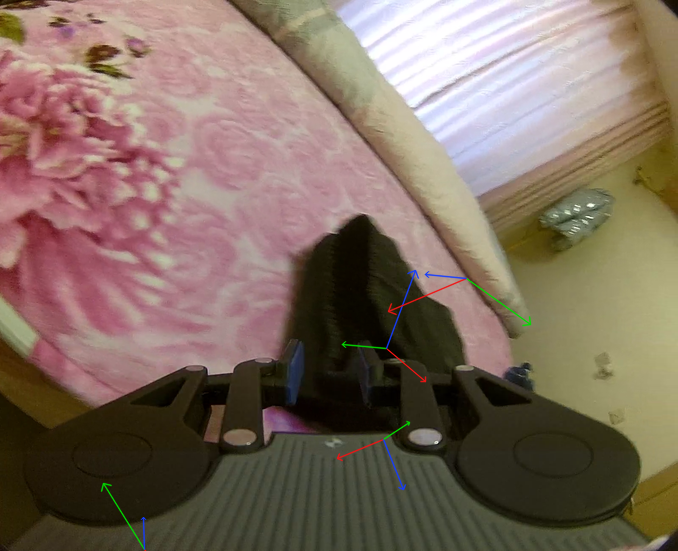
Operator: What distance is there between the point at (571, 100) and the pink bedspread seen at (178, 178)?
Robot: Roughly 2.364 m.
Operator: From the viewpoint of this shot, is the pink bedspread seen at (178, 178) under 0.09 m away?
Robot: nope
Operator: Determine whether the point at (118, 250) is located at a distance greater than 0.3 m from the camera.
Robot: nope
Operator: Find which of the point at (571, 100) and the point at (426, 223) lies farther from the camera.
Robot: Farther: the point at (571, 100)
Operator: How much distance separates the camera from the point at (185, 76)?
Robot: Approximately 0.295 m.
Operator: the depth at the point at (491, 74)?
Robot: 1.515 m from the camera.
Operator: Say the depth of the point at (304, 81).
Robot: Roughly 0.621 m.
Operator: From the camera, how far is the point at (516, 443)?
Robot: Looks like 0.051 m.
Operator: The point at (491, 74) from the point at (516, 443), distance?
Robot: Somewhere around 2.144 m.
